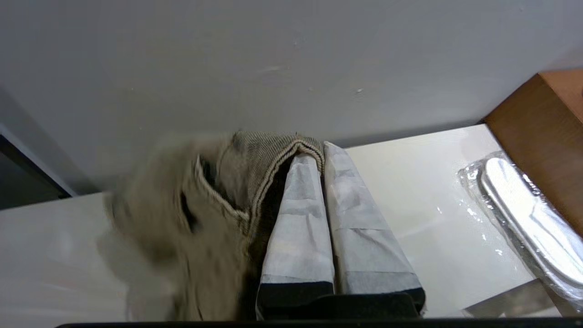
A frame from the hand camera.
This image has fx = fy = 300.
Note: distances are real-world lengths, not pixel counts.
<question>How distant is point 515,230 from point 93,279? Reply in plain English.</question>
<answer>It comes to 702 mm.</answer>
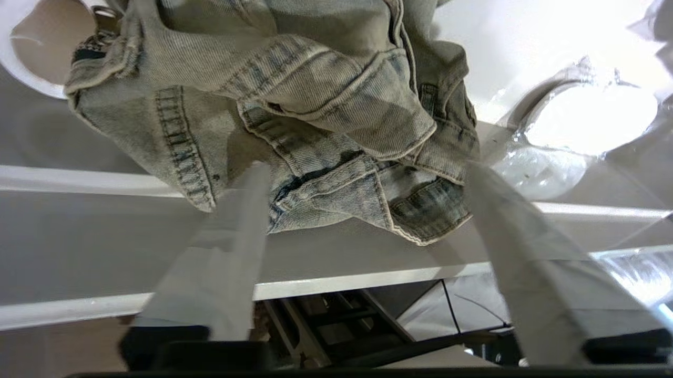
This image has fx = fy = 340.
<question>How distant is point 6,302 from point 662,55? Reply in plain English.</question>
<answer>It comes to 751 mm.</answer>
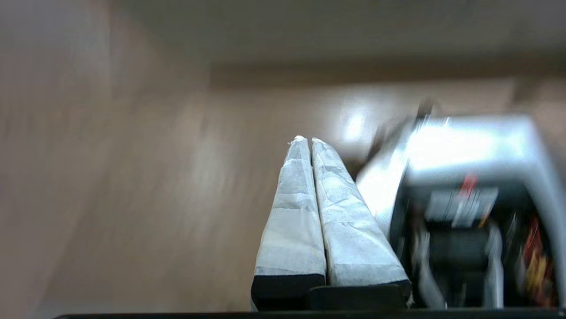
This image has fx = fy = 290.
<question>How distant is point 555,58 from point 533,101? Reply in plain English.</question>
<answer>It comes to 77 mm.</answer>
